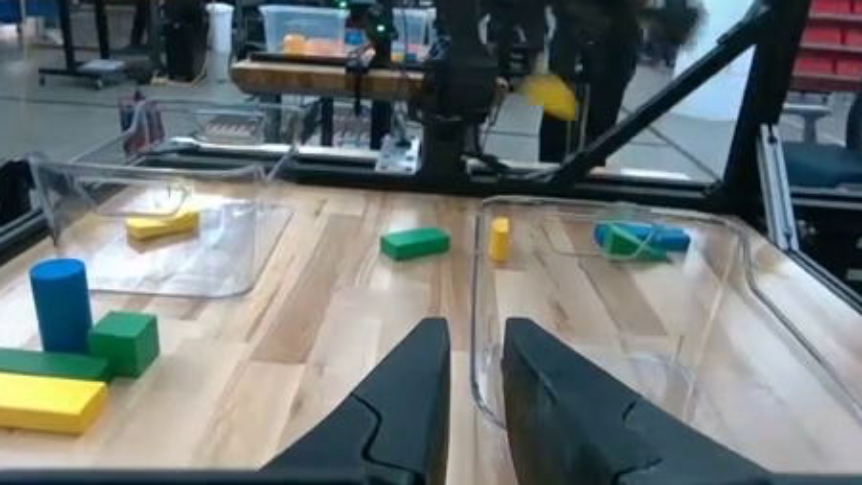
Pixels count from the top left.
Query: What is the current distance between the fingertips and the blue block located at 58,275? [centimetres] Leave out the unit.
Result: 34.5
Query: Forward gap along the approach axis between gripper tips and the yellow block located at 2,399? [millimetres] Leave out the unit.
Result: 183
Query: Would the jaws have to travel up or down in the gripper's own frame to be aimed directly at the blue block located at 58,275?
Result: down
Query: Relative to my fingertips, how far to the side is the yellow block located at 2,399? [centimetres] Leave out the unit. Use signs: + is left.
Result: 23.7
